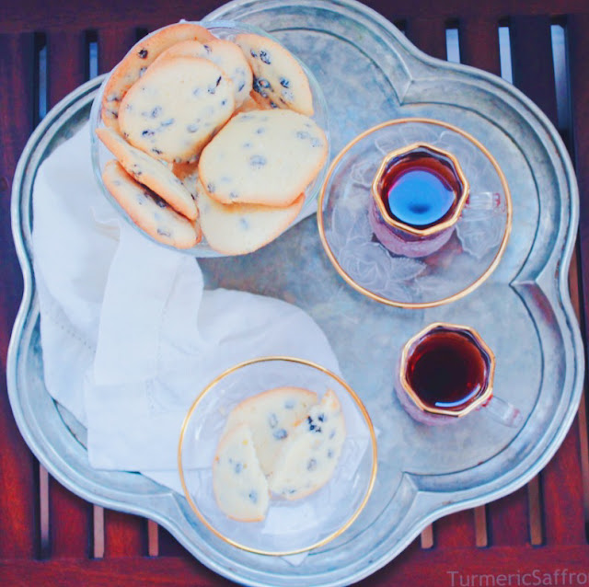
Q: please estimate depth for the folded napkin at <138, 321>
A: Depth: 60.2 cm.
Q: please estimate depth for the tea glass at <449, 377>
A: Depth: 60.5 cm.
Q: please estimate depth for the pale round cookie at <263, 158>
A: Depth: 54.4 cm.
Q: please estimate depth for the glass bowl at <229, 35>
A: Depth: 57.5 cm.
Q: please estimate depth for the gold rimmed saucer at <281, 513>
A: Depth: 59.5 cm.
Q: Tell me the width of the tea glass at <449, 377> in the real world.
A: 7.9 cm
